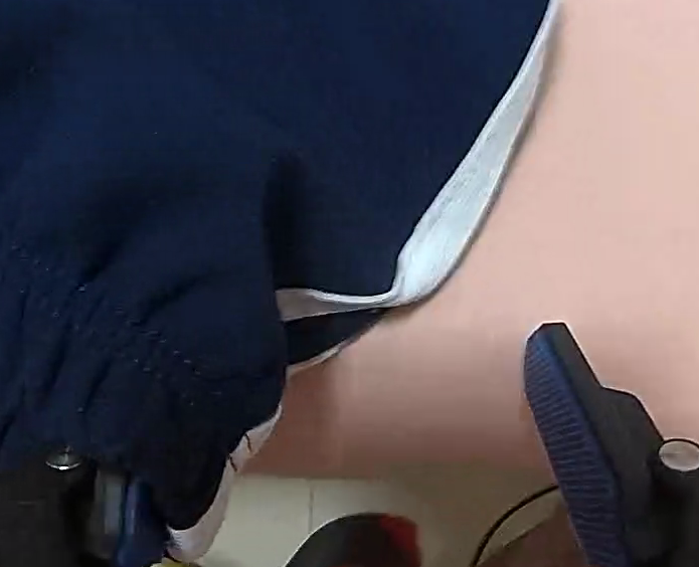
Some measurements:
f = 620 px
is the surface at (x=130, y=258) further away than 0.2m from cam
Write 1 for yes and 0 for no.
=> 0
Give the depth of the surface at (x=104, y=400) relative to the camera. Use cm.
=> Roughly 9.3cm from the viewpoint.
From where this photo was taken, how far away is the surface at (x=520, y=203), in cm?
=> Somewhere near 17.5cm.
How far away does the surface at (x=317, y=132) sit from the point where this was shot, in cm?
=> It's roughly 13.2cm from the lens.
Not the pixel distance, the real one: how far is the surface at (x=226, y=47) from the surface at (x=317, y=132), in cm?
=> About 2.8cm apart.
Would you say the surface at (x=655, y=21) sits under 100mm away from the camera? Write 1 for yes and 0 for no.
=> 0
